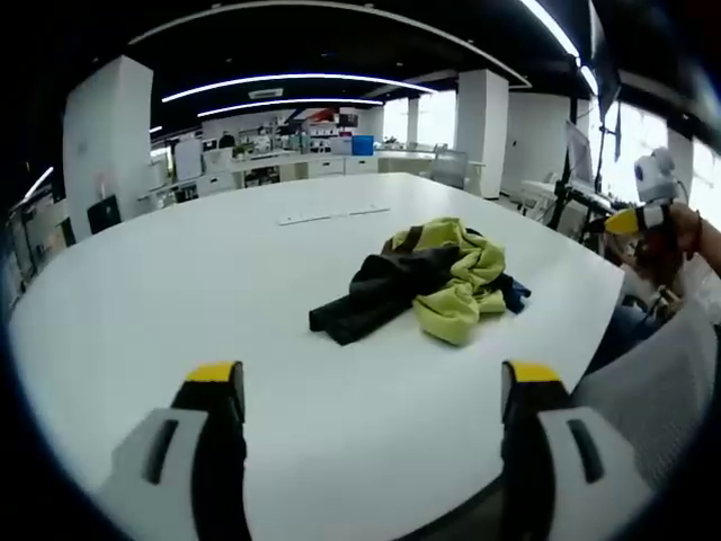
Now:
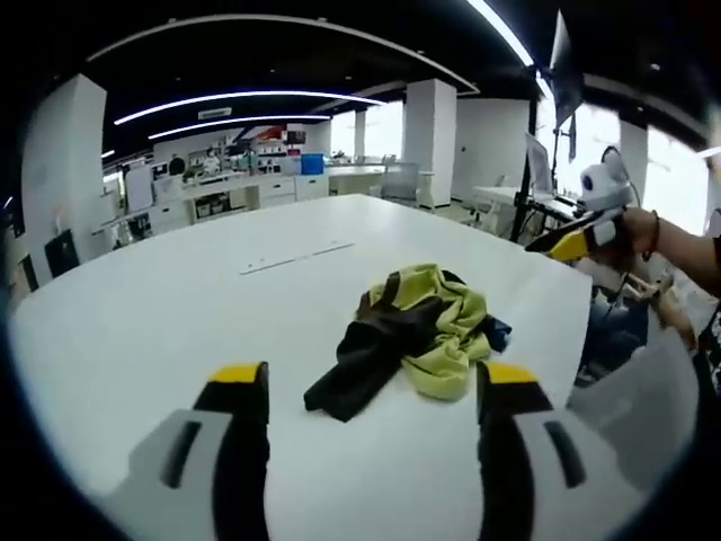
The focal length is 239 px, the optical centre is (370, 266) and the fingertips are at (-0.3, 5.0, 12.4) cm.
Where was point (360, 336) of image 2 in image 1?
[375, 268]
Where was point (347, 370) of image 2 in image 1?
[357, 294]
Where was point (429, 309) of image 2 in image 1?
[445, 250]
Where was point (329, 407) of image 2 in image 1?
[332, 329]
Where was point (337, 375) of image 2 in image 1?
[346, 300]
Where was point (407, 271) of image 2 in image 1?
[431, 222]
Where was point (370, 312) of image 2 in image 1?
[390, 254]
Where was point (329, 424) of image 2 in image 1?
[329, 346]
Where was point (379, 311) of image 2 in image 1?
[399, 254]
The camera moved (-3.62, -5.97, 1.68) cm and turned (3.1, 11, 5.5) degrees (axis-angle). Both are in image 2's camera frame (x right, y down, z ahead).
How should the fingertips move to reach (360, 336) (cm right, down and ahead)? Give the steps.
Match in image 1: (375, 268)
Lens distortion: small
With the camera's turn undone = (375, 268) rotated by (-3.1, -11, -5.5) degrees = (330, 283)
Disparity in y = 283 − 336 = -53 px
Pixels from centre = 283 − 266 = 17 px
Depth = (focal length × move down − pixels from centre × move ahead) ÷ disparity = (239 × (-5.97) − 17 × 1.68) ÷ (-53) = (-1426.83 − 28.56) ÷ (-53) = -1455.39 ÷ (-53) = 27.5 cm
Right of the camera ≈ -1.1 cm
Down from the camera ≈ 8.3 cm
Offset = (right, down, depth) − fingertips = (-1.1, 8.3, 27.5) − (-0.3, 5.0, 12.4) = (-0.8, 3.3, 15.1) cm
Between the fingers? no
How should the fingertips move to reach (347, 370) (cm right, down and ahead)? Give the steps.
Match in image 1: (357, 294)
Lens distortion: too large to triangulate
Depth ≈ 23.6 cm
Right of the camera ≈ -2.4 cm
Down from the camera ≈ 11.0 cm
Offset = (right, down, depth) − fingertips = (-2.4, 11.0, 23.6) − (-0.3, 5.0, 12.4) = (-2.1, 6.0, 11.2) cm
Between the fingers? no
